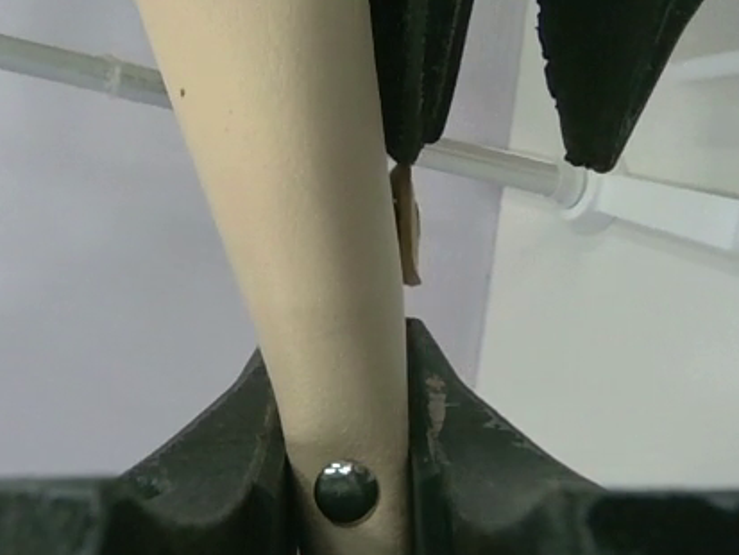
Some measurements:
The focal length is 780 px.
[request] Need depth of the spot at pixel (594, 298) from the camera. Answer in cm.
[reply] 57.8cm.
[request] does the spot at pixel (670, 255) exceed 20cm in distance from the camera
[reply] Yes
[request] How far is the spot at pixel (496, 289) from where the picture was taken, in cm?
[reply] 72.8cm or so.
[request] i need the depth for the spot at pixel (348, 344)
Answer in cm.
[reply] About 9.7cm from the camera.
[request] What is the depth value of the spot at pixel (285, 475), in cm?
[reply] I'd say 7.9cm.
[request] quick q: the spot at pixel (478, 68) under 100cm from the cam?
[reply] Yes
